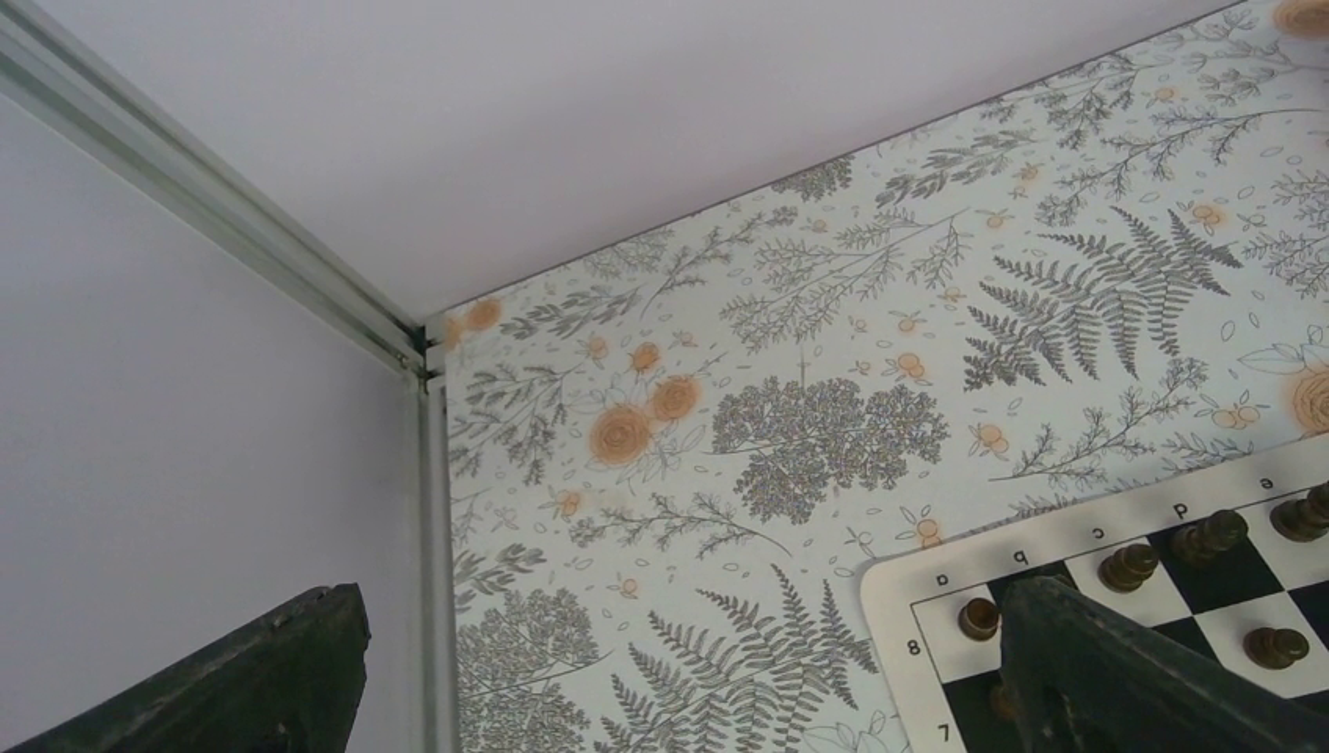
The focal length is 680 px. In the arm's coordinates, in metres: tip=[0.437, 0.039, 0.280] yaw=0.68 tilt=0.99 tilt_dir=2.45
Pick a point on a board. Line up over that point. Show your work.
Board: pixel (1262, 589)
Where the gripper would land: (847, 723)
Gap right in the image ≈ 0.181 m
Gap up in the image ≈ 0.048 m
Image right, in the arm's axes = (cos(yaw), sin(yaw)) = (cos(0.68), sin(0.68)) = (0.778, 0.629)
Image up, in the arm's axes = (-sin(yaw), cos(yaw)) = (-0.629, 0.778)
Move = gap right · image right + gap up · image up = 0.181 · (0.778, 0.629) + 0.048 · (-0.629, 0.778) = (0.111, 0.151) m
Goal = tip + move = (0.437, 0.039) + (0.111, 0.151) = (0.548, 0.190) m
Length of the move = √(0.111² + 0.151²) = 0.187 m
Lined up already (within 0.02 m)? 0.187 ≥ 0.02, so no
